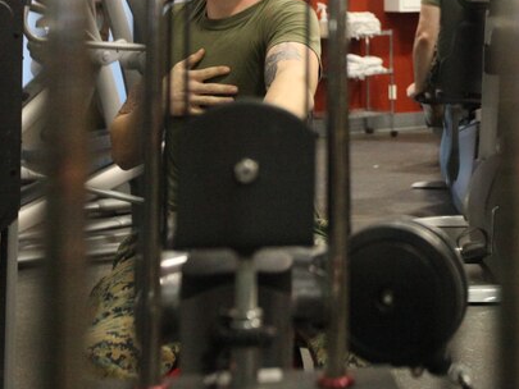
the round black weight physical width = 0.17 m
